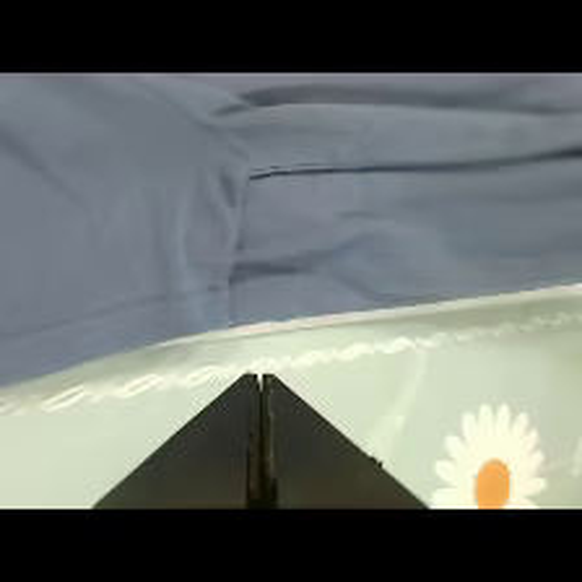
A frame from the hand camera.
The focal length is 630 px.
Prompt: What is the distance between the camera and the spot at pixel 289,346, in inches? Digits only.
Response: 14.3

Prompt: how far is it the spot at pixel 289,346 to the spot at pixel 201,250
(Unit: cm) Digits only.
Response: 7.8

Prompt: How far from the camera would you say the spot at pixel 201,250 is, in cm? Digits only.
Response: 33.6

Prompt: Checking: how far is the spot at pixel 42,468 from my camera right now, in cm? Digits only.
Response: 29.1

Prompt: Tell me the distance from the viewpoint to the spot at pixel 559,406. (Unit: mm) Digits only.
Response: 492

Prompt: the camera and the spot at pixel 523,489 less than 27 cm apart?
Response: No.

